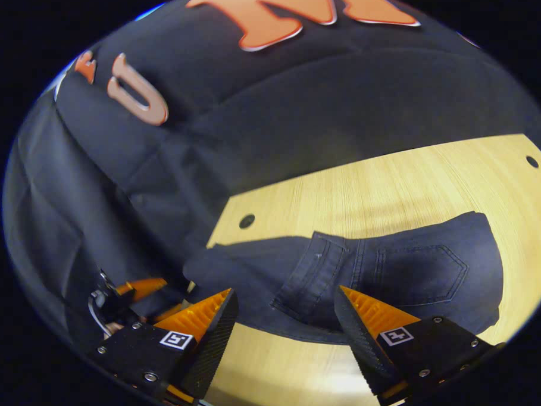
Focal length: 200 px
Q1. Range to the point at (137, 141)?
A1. approx. 424 mm

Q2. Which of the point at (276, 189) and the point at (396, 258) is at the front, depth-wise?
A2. the point at (396, 258)

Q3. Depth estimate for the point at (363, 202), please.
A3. approx. 352 mm

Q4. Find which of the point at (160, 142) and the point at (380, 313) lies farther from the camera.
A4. the point at (160, 142)

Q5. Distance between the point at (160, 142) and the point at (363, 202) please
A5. approx. 540 mm

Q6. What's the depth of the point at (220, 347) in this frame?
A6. approx. 79 mm

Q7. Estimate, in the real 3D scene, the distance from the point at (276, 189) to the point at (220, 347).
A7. approx. 479 mm

